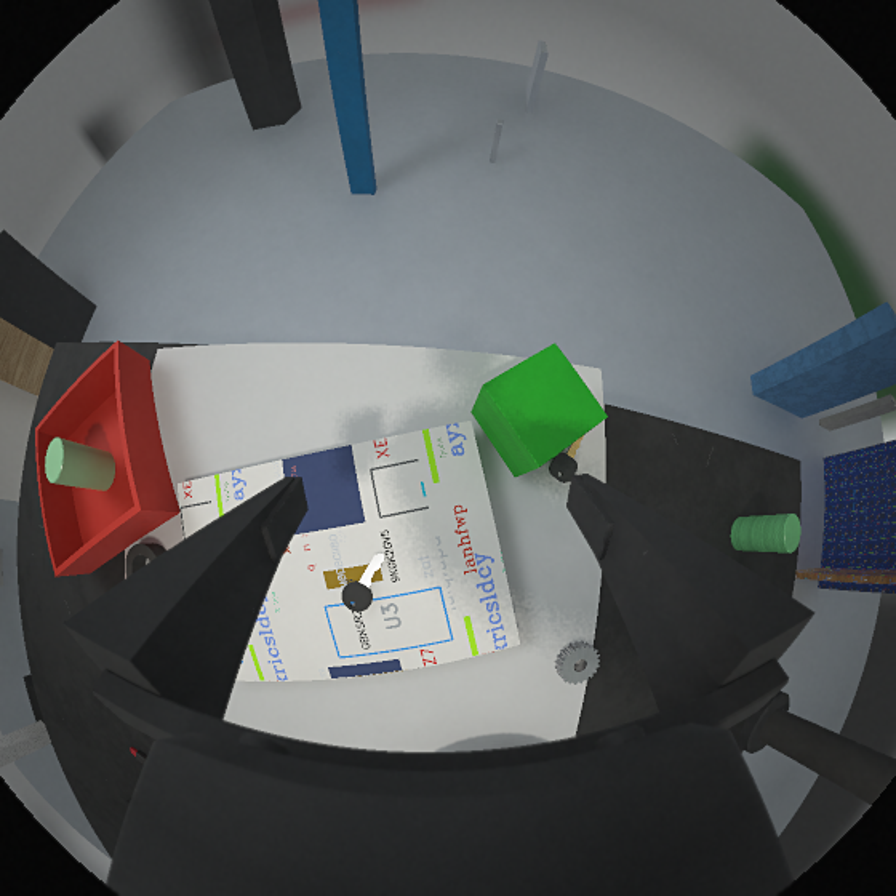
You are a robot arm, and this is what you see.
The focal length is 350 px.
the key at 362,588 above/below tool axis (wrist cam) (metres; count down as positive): 0.116
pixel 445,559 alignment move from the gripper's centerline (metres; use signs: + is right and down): (0.005, 0.103)
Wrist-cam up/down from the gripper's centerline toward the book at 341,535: down
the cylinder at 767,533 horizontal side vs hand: right
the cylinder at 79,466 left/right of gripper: left
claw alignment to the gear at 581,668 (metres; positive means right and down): (0.108, 0.190)
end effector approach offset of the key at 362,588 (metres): 0.075
